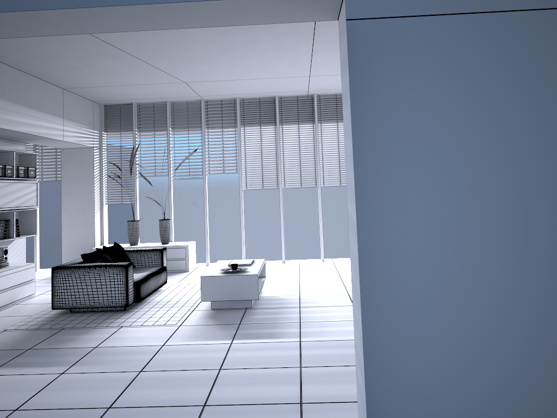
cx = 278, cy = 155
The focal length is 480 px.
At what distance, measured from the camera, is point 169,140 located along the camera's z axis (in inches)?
349

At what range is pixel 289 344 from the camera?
409cm

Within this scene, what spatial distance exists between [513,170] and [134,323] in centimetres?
403

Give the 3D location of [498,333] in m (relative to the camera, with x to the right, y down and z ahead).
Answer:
(1.12, 0.91, 2.44)

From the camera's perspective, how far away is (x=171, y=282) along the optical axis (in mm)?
7185

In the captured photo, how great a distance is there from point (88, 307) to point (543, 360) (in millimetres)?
4639

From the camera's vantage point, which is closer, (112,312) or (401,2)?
(401,2)

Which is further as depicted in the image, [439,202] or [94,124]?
[94,124]

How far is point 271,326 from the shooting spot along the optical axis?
4.67m

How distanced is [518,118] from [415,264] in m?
0.93

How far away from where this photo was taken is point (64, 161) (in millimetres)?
8646

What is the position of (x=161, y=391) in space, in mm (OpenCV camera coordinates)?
(-790, 1590, 3232)

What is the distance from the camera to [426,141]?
8.29 feet

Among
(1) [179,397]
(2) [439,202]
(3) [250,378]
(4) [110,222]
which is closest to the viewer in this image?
(2) [439,202]

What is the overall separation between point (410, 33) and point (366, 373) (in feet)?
5.88

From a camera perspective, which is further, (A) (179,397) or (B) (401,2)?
(A) (179,397)

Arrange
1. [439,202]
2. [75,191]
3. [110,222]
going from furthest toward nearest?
[110,222], [75,191], [439,202]

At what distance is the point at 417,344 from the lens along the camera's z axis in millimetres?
2457

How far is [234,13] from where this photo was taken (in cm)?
242

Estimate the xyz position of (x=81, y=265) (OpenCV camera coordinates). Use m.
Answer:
(-2.25, 1.26, 5.47)

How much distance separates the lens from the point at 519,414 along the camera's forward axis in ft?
7.91

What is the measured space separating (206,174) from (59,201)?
971cm

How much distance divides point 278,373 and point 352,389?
587 mm
